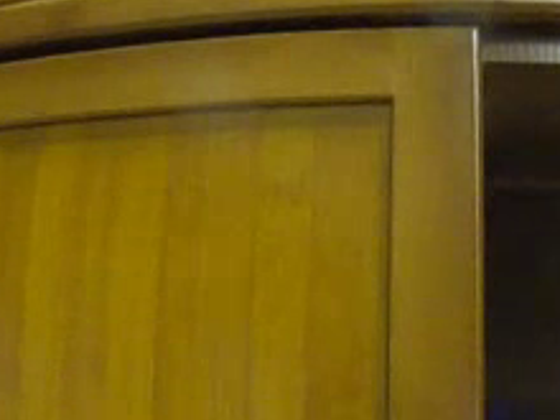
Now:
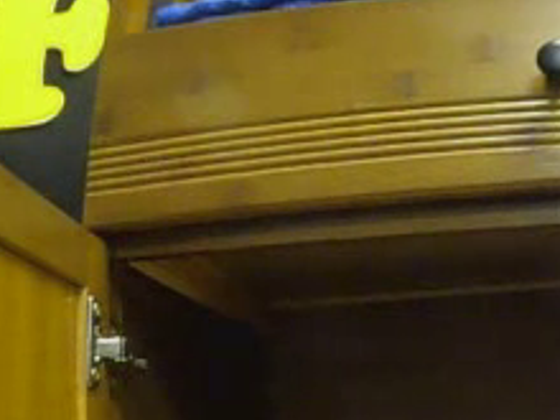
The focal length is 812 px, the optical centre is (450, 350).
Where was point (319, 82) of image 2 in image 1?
out of view
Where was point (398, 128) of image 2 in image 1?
out of view
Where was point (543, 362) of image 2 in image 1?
hidden
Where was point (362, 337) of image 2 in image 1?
hidden
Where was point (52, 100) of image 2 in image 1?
out of view
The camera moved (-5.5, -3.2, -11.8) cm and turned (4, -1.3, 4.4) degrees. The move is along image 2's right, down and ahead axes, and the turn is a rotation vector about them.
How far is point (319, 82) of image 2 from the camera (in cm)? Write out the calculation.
Match in image 1: out of view, so can't triangulate
Depth ≈ 45.6 cm
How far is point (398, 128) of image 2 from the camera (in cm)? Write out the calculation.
Match in image 1: out of view, so can't triangulate
Depth ≈ 44.7 cm
